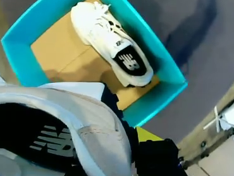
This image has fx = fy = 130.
Please compare the spot at pixel (147, 32) and the spot at pixel (75, 16) and say which is nearer to the camera.
[A] the spot at pixel (75, 16)
[B] the spot at pixel (147, 32)
[B] the spot at pixel (147, 32)
What's the 3D distance the spot at pixel (218, 133) to the spot at pixel (75, 16)?
[A] 130 inches
[B] 75 inches
[B] 75 inches
Distance of the spot at pixel (199, 148) from the lens?
[A] 51 inches
[B] 25 inches
[A] 51 inches
In this picture, how far from the camera is the spot at pixel (175, 122)?
[A] 17 inches
[B] 4 inches
[C] 8 inches
[A] 17 inches
distance camera the spot at pixel (149, 15)
[A] 8 inches
[B] 15 inches
[B] 15 inches
